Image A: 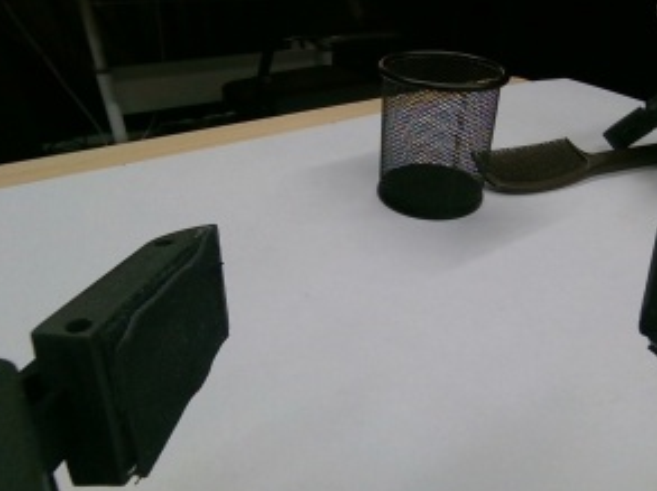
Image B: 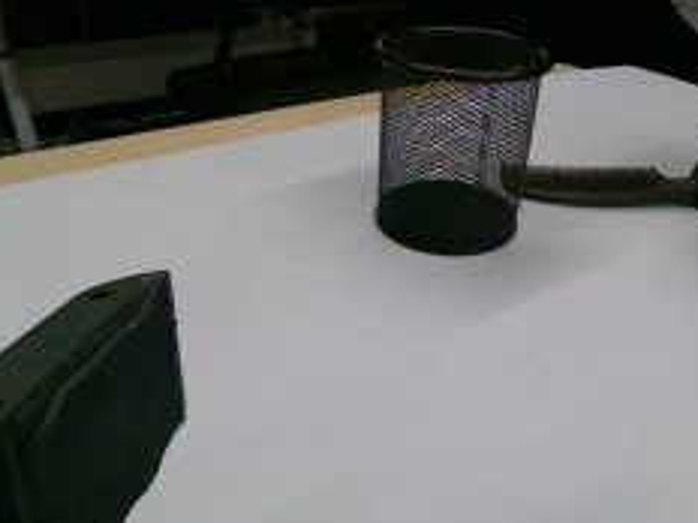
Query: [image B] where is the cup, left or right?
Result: right
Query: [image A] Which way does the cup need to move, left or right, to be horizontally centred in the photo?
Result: left
